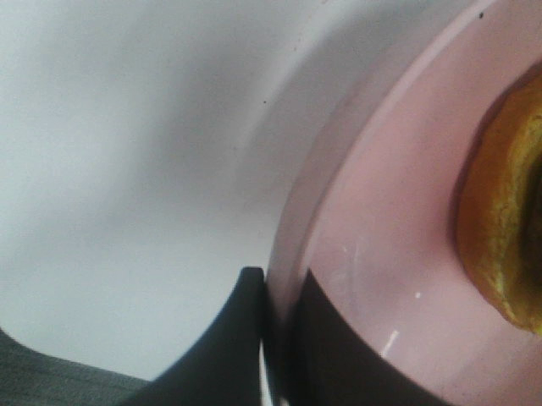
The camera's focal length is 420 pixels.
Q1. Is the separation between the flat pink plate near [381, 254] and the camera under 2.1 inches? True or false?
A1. false

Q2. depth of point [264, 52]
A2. 6.8 inches

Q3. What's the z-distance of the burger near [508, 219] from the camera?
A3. 5.2 inches

